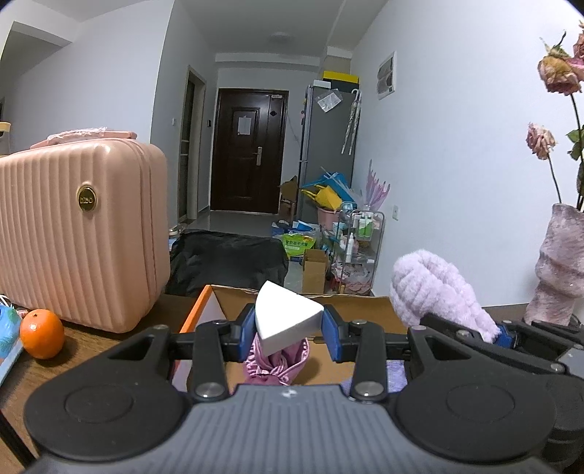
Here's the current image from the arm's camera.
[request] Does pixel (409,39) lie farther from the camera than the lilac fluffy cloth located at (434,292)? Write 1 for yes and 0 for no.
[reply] 1
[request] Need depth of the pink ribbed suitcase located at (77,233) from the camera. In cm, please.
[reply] 23.2 centimeters
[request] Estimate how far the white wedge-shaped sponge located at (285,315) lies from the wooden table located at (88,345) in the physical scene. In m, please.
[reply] 0.291 meters
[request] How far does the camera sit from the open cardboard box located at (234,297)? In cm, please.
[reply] 32.0 centimeters
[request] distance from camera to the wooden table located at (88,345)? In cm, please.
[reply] 25.6 centimeters
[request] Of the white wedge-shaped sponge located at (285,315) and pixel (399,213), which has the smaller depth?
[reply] the white wedge-shaped sponge located at (285,315)
